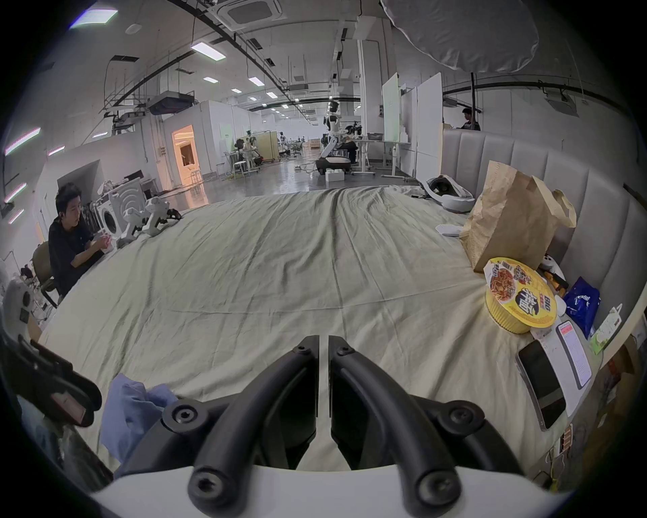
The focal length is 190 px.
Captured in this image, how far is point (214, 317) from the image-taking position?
303 mm

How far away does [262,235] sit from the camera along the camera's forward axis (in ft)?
1.81

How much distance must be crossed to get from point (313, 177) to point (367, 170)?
1.19m

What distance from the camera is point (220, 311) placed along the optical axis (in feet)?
1.03

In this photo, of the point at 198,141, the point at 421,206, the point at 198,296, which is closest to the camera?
the point at 198,296

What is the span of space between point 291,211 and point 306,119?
6.64 meters

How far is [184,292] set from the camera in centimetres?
35.5

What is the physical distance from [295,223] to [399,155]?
4118 mm

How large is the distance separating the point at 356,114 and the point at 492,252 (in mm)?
7082

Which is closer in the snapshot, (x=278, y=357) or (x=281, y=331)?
(x=278, y=357)

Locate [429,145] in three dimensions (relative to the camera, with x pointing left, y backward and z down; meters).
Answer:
(-1.553, -2.206, -1.672)

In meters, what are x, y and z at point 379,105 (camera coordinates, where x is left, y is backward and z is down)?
(-1.554, -4.055, -4.287)

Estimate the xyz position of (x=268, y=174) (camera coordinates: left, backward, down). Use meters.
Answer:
(1.423, -4.547, -2.197)

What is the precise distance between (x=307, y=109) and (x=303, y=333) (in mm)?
7247

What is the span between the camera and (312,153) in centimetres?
575.4

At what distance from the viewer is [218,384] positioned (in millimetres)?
202

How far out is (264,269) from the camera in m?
0.41

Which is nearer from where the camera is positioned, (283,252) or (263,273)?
(263,273)

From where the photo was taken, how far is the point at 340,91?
16.231 feet

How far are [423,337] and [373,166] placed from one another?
16.091 feet

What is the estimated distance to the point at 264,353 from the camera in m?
0.25

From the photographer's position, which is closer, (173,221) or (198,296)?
(198,296)

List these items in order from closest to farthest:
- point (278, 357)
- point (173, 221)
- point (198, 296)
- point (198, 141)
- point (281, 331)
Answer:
point (278, 357), point (281, 331), point (198, 296), point (173, 221), point (198, 141)
